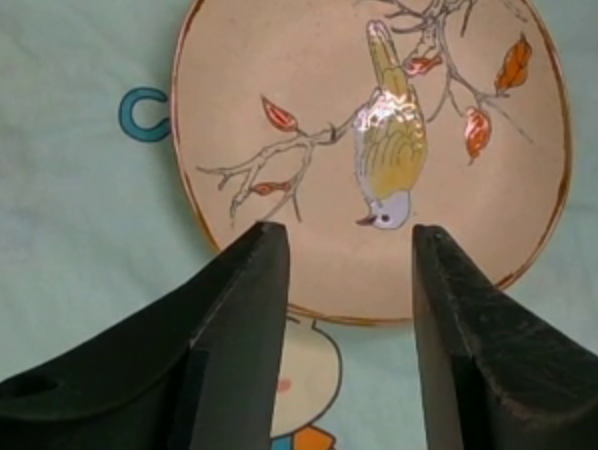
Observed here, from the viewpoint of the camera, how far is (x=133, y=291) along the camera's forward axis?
36.0 centimetres

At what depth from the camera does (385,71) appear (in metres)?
0.382

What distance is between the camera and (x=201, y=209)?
1.146 ft

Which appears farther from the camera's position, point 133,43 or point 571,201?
point 571,201

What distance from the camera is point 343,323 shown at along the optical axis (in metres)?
0.353

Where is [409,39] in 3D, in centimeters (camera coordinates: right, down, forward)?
(5.6, -9.4, 38.6)

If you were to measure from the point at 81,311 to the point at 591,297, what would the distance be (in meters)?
0.249

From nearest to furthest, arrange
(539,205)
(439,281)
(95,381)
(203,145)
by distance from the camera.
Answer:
(95,381), (439,281), (203,145), (539,205)

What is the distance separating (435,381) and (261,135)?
267 millimetres

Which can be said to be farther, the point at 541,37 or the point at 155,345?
the point at 541,37

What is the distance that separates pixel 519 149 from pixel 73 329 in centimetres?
22.7

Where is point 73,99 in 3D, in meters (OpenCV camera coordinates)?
(-0.102, -0.058, 0.363)

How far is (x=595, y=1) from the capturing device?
41.0 centimetres

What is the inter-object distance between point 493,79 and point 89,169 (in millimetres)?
202

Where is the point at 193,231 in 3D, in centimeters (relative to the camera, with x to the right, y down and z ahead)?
(-4.7, 0.2, 36.5)

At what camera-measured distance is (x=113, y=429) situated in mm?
62

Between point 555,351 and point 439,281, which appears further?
point 439,281

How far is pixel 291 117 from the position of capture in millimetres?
371

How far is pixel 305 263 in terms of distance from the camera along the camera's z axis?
0.363 metres

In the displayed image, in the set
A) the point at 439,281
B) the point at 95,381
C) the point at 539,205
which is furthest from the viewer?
the point at 539,205

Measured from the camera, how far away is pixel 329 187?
1.219 feet

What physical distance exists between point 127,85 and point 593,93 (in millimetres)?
240

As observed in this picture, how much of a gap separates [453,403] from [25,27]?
329mm
